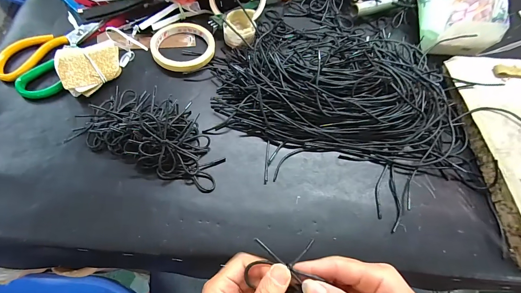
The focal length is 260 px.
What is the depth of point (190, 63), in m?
0.387
